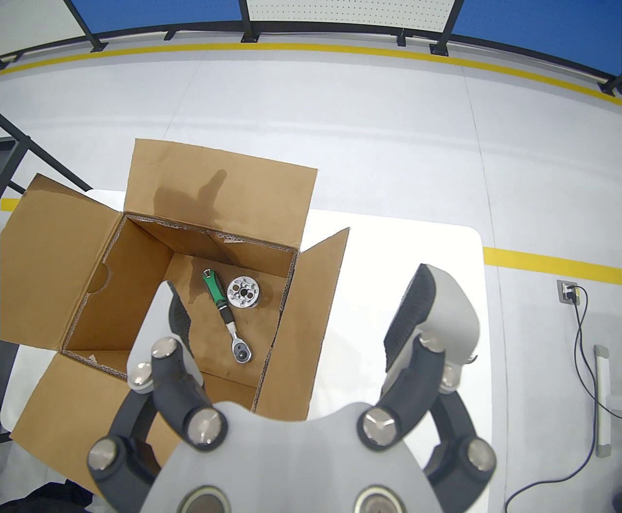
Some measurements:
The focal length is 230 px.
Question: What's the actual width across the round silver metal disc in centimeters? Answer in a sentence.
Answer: The span of the round silver metal disc from edge to edge is 5.9 centimetres.

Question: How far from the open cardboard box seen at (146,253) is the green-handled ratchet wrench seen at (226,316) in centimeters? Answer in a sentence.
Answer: Between the green-handled ratchet wrench and the open cardboard box, the distance is 19.3 centimetres.

